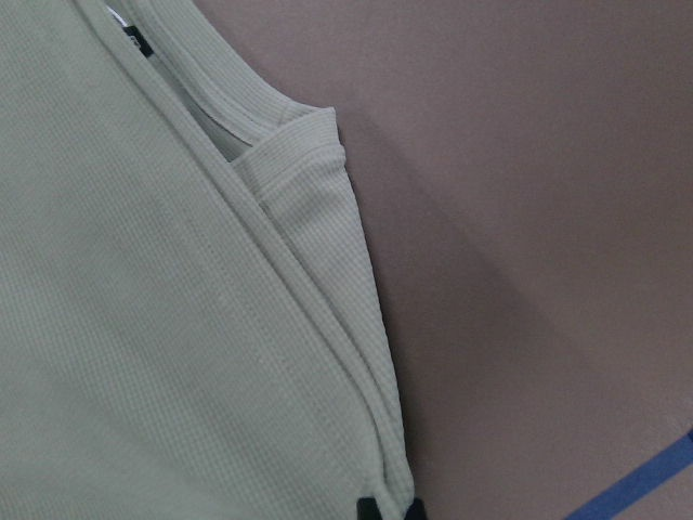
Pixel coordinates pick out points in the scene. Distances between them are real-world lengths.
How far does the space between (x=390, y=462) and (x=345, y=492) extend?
2.0 centimetres

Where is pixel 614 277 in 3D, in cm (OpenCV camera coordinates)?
(10.4, 0.8, 19.6)

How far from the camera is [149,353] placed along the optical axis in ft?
0.670

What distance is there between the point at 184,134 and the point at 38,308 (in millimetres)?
97

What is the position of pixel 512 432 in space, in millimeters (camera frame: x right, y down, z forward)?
(65, 69, 198)

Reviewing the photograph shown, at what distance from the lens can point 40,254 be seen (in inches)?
8.60

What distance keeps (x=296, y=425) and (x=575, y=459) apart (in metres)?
0.110

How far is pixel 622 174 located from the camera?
197 mm

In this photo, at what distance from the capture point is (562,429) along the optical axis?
196 millimetres

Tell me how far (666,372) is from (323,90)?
176 mm

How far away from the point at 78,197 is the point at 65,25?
76 mm

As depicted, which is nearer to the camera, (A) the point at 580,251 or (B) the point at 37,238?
(A) the point at 580,251

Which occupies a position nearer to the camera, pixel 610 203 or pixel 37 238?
pixel 610 203

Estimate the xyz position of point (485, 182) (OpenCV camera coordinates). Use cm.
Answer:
(5.5, -3.1, 20.1)

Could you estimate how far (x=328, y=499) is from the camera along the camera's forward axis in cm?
18.4

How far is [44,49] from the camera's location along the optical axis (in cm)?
22.0

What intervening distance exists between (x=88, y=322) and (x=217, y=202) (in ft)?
0.246

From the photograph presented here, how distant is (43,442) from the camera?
21.2 centimetres

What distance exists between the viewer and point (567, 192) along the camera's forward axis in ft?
0.651

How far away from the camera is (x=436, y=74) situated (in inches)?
8.06
